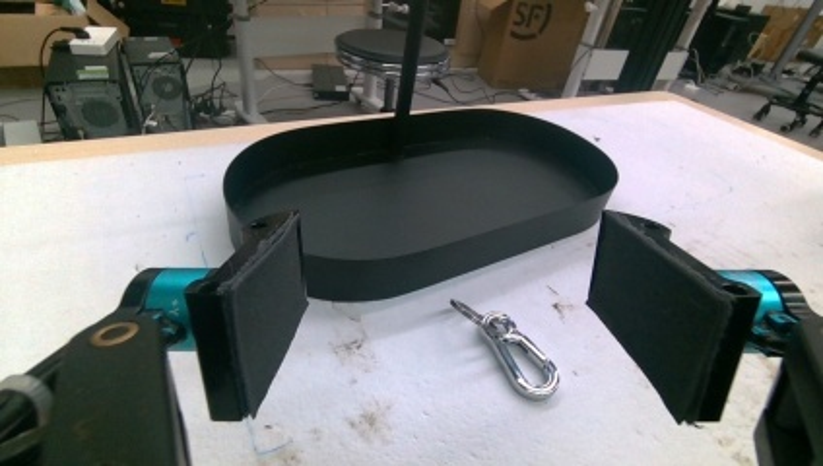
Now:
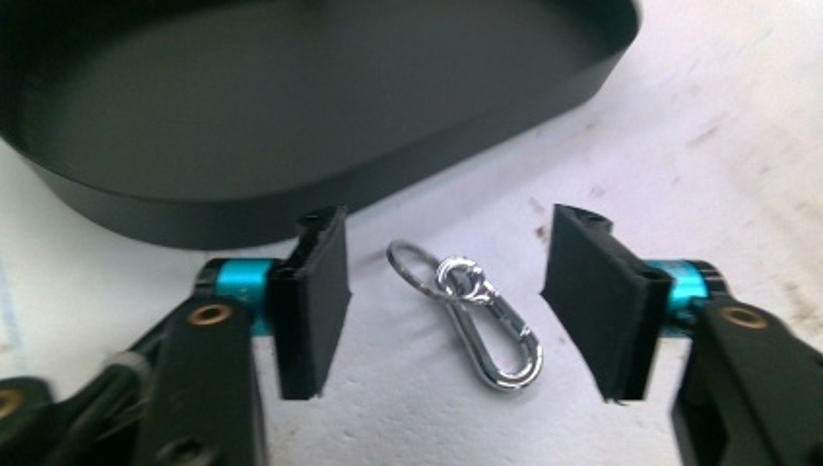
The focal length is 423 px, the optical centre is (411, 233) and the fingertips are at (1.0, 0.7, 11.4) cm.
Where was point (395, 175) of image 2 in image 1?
[450, 264]
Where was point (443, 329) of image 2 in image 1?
[488, 358]
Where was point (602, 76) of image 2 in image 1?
[593, 209]
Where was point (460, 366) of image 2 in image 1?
[501, 381]
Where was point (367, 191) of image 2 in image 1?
[433, 272]
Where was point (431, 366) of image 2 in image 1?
[481, 379]
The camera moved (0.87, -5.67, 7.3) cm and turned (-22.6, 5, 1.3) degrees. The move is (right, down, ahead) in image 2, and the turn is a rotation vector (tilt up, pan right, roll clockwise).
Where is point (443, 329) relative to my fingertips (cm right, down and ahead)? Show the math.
In image 1: (488, 358)
Lens distortion: small
Without the rotation = (488, 358) rotated by (22.6, -5, -1.3) degrees = (449, 186)
Disparity in y = 186 − 329 = -143 px
Pixels from centre = 186 − 233 = -47 px
Depth = (focal length × move down − pixels from centre × move ahead) / disparity = (423 × (-5.67) − (-47) × 7.3) / (-143) = (-2398.41 − (-343.1)) / (-143) = -2055.31 / (-143) = 14.4 cm
Right of the camera = (x − centre x) × depth / focal length = (443 − 411) × 14.4 / 423 = 1.1 cm
Down from the camera = (y − centre y) × depth / focal length = (329 − 233) × 14.4 / 423 = 3.3 cm
From the fingertips = (right, down, depth) − fingertips = (1.1, 3.3, 14.4) − (1.0, 0.7, 11.4) = (0.1, 2.6, 3.0) cm
Between the fingers? no
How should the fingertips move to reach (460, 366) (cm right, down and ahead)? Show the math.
In image 1: (501, 381)
Lens distortion: small
Without the rotation = (501, 381) rotated by (22.6, -5, -1.3) degrees = (460, 206)
Disparity in y = 206 − 366 = -160 px
Pixels from centre = 206 − 233 = -27 px
Depth = (focal length × move down − pixels from centre × move ahead) / disparity = (423 × (-5.67) − (-27) × 7.3) / (-160) = (-2398.41 − (-197.1)) / (-160) = -2201.31 / (-160) = 13.8 cm
Right of the camera = (x − centre x) × depth / focal length = (460 − 411) × 13.8 / 423 = 1.6 cm
Down from the camera = (y − centre y) × depth / focal length = (366 − 233) × 13.8 / 423 = 4.3 cm
From the fingertips = (right, down, depth) − fingertips = (1.6, 4.3, 13.8) − (1.0, 0.7, 11.4) = (0.6, 3.6, 2.4) cm
Between the fingers? no
